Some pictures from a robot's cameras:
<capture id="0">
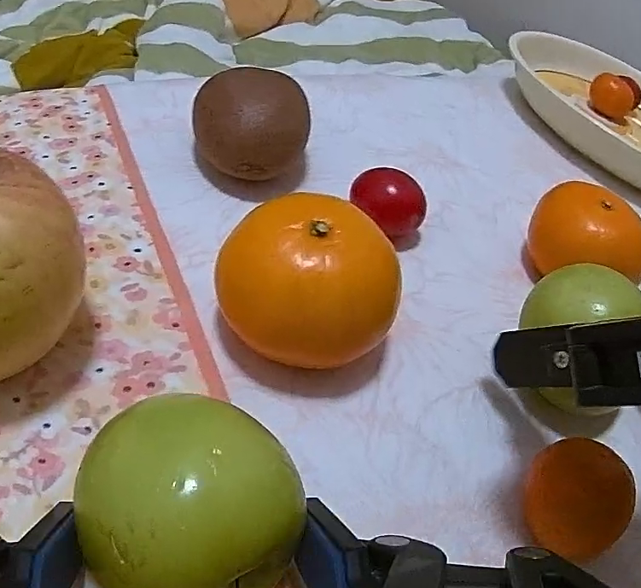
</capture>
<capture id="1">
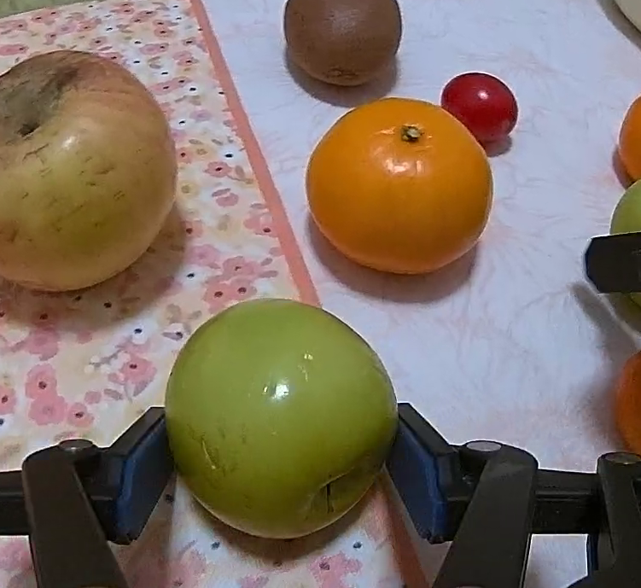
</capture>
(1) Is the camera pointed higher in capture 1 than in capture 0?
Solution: no
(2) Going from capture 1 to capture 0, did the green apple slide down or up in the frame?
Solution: down
